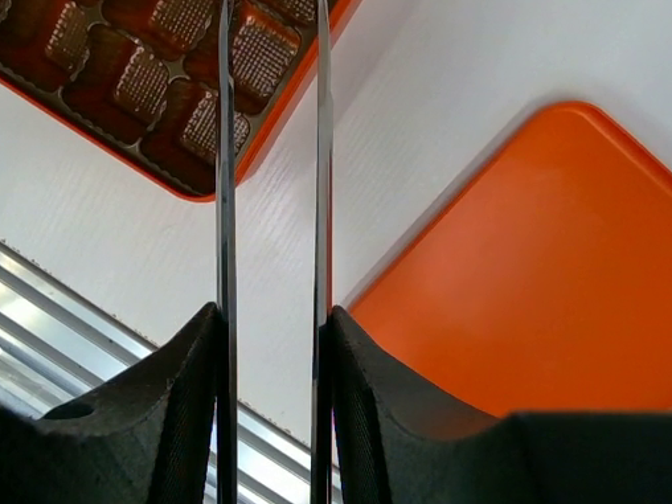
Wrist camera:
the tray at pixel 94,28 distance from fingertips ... 18.6 centimeters
